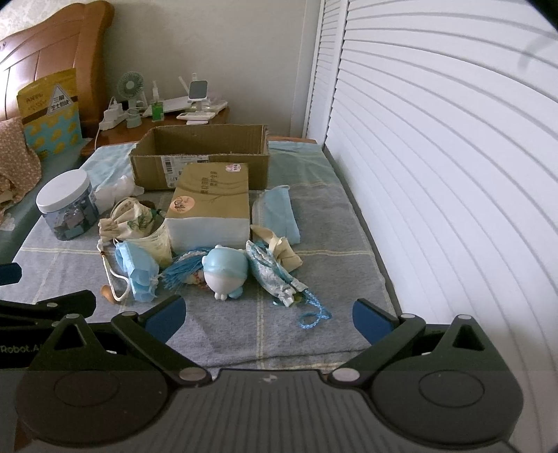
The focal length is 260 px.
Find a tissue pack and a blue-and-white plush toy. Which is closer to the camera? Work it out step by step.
Tissue pack: at (209, 206), depth ≈ 28.5 cm
Blue-and-white plush toy: at (225, 272), depth ≈ 25.1 cm
Compare the depths: 25.1 < 28.5
Closer to the camera: blue-and-white plush toy
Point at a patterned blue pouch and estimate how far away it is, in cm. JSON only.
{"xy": [272, 275], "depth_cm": 24.7}
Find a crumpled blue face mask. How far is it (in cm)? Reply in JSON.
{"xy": [138, 268], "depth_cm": 23.7}
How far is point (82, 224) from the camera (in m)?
0.321
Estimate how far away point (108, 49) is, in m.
0.722
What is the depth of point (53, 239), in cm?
31.1
